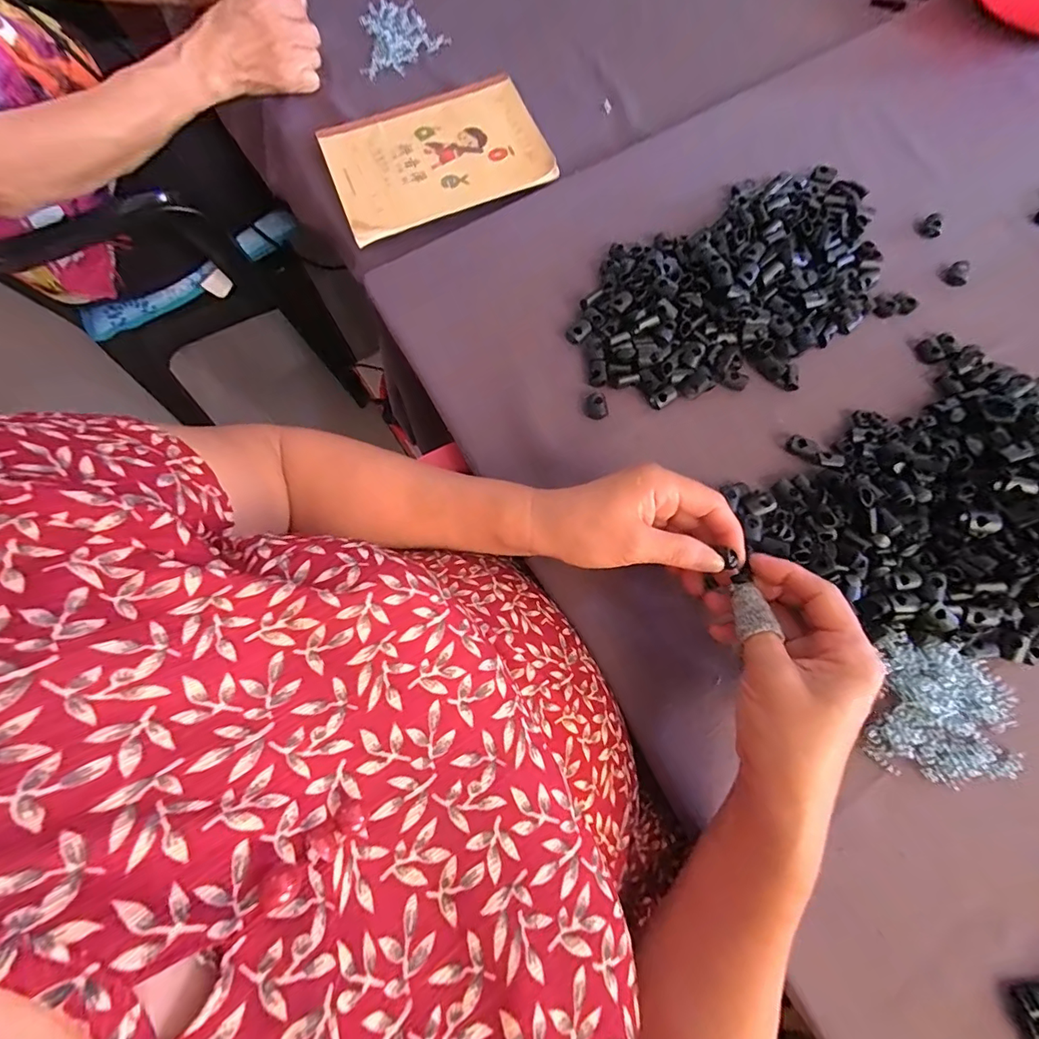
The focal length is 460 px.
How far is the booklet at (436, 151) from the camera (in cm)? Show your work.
Opposite edges: (335, 191), (534, 122)
Real span ~ 21.0 cm
Span in pixels = sqrt((534 - 335)**2 + (191 - 122)**2) = 211 px
Depth = focal length * real span / span in pixels = 460 * 21.0 / 211 = 45.8 cm
